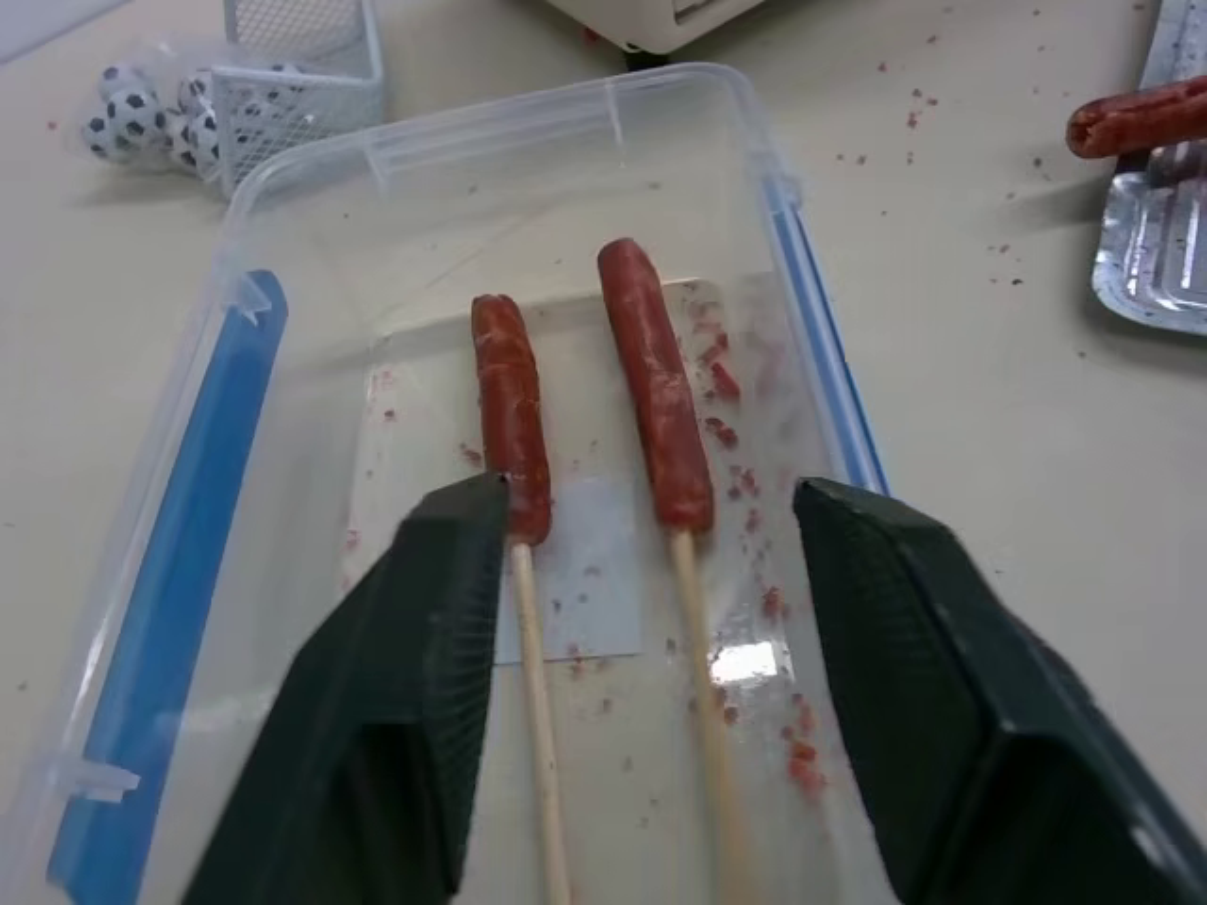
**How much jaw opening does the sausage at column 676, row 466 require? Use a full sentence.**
The real width of the sausage at column 676, row 466 is roughly 1.5 cm.

